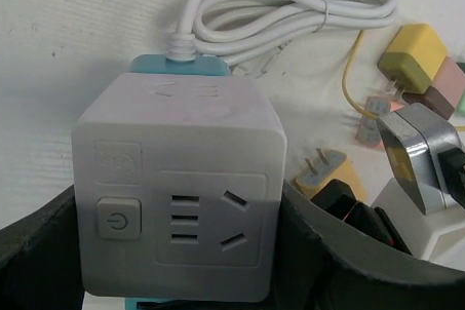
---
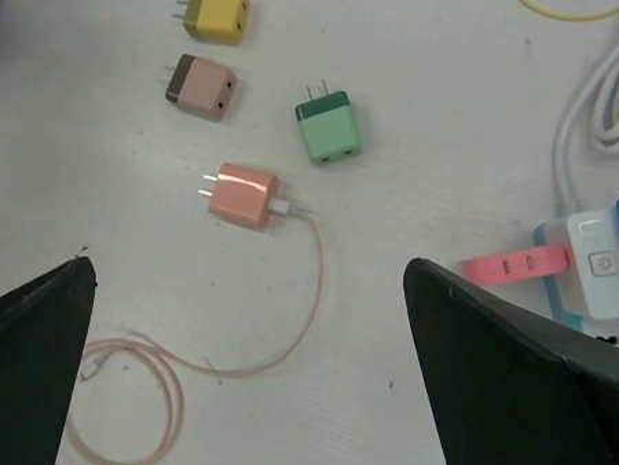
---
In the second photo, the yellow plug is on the left.
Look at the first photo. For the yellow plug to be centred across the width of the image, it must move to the left.
